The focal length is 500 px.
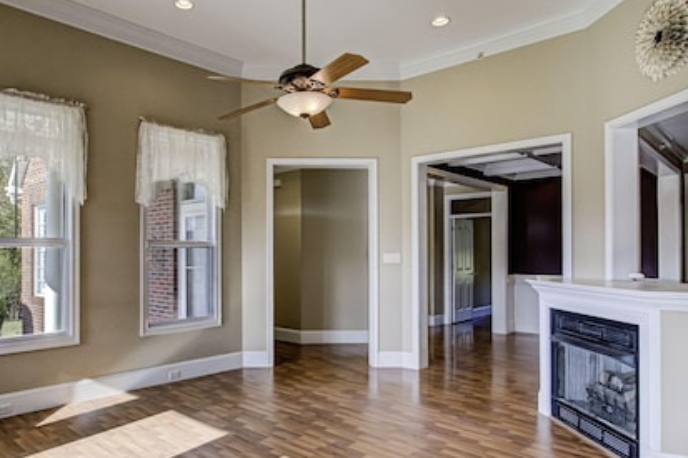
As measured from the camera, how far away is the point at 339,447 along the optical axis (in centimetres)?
327

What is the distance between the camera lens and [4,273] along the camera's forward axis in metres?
3.57

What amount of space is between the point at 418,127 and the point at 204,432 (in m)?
3.81

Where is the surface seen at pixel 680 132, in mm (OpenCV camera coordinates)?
(3925, -1120, 6587)

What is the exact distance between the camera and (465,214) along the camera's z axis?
994 centimetres

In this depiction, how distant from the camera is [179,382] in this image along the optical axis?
15.3 feet

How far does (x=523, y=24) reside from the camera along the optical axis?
15.9ft

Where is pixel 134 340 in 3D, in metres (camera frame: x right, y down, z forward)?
(-1.97, 1.04, 4.36)

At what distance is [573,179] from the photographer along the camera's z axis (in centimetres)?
466

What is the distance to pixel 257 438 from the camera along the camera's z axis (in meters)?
3.34

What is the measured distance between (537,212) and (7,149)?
763cm

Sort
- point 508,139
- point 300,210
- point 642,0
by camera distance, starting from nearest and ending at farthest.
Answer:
point 642,0 < point 508,139 < point 300,210

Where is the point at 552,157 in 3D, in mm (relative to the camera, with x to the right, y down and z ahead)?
(2750, -944, 7244)

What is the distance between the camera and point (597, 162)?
4477 mm

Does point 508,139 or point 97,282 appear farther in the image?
point 508,139

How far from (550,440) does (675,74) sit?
2589mm

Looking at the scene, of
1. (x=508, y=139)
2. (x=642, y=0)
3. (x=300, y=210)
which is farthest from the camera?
(x=300, y=210)

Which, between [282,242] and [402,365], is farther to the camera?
[282,242]

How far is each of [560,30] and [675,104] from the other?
1.46 metres

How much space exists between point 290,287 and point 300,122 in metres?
2.77

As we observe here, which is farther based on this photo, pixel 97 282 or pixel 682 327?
pixel 97 282

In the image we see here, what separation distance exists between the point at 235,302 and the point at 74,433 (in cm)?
230

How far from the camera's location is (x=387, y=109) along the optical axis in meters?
5.68
